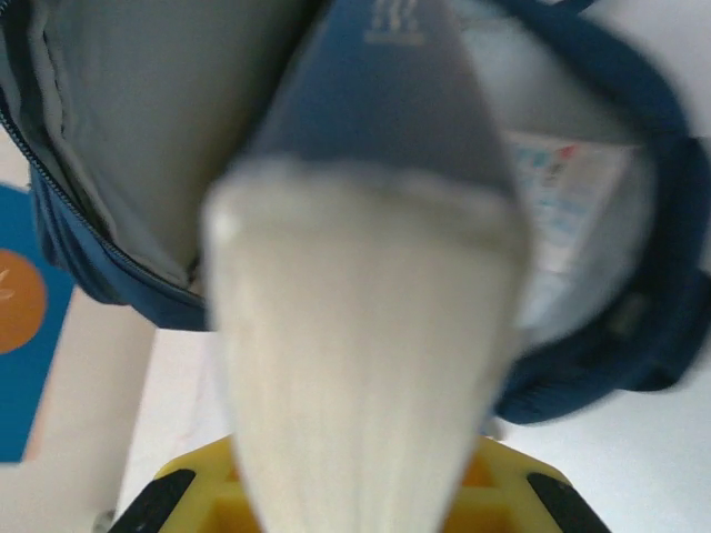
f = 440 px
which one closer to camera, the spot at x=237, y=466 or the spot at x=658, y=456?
The spot at x=237, y=466.
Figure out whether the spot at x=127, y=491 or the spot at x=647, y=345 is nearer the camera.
The spot at x=647, y=345.
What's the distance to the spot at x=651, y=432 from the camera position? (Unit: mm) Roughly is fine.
229 millimetres.
